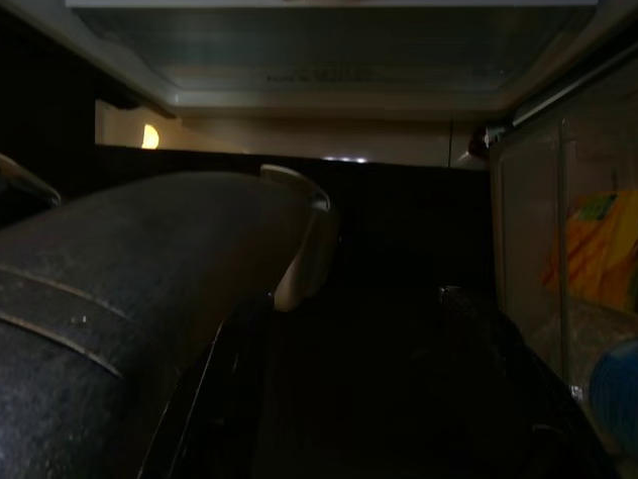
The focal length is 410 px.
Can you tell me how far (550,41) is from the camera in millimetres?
378

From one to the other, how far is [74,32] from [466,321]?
499 millimetres

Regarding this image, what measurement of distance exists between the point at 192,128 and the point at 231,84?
124mm

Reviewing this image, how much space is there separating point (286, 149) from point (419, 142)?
0.220m

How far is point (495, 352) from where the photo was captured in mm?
80

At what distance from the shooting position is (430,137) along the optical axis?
0.658 meters

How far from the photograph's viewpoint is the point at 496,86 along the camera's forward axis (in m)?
0.541

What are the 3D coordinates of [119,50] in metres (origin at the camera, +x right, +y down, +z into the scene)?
(-0.246, -0.234, 0.497)

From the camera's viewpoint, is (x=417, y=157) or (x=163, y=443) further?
(x=417, y=157)

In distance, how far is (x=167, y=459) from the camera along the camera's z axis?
0.061m

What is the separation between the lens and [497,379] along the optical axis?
76mm

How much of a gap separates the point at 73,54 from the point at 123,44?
6.1 cm

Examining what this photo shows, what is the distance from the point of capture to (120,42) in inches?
19.05

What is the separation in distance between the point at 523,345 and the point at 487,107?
552 millimetres

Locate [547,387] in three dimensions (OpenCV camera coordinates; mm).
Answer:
(42, 27, 75)

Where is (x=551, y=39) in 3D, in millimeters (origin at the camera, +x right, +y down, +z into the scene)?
(217, -186, 375)

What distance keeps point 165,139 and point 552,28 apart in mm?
585

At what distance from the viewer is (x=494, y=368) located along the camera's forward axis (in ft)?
0.254

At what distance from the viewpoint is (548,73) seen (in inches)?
15.27
